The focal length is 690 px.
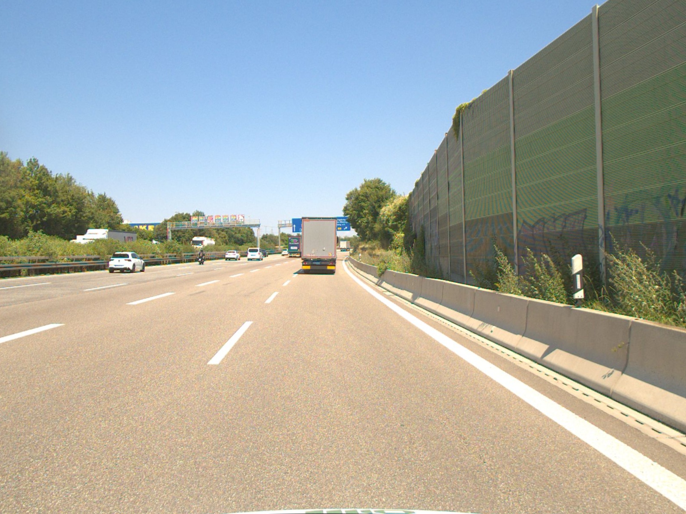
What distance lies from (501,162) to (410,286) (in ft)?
27.9

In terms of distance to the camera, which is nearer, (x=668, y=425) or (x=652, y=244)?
(x=668, y=425)

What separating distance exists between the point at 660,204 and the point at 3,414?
349 inches

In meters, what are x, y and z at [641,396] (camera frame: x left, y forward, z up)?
(-3.02, 7.10, -1.35)

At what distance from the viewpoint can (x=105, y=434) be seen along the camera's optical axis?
5849 mm

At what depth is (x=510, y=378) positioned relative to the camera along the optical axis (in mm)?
8770

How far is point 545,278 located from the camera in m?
11.6

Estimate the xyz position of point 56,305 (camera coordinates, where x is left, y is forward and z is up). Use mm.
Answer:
(8455, 20193, -1366)

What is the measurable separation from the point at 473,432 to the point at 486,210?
12292mm

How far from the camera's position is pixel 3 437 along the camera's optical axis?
19.0 ft

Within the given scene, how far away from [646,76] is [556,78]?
10.2ft

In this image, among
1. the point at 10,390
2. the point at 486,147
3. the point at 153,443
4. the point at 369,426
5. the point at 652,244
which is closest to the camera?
the point at 153,443

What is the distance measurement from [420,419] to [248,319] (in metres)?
10.2

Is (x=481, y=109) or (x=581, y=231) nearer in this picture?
(x=581, y=231)

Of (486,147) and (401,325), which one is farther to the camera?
(486,147)

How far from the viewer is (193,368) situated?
9250 mm

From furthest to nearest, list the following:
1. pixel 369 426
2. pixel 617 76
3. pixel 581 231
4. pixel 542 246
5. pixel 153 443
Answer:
pixel 542 246, pixel 581 231, pixel 617 76, pixel 369 426, pixel 153 443

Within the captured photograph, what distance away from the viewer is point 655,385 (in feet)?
23.0

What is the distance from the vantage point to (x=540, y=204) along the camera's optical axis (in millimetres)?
14324

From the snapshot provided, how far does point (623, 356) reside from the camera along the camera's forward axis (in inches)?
310

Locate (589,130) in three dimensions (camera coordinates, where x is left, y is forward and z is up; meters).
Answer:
(-4.28, 12.12, 2.09)

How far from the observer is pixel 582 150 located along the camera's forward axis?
1243 cm

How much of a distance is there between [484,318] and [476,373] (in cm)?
469
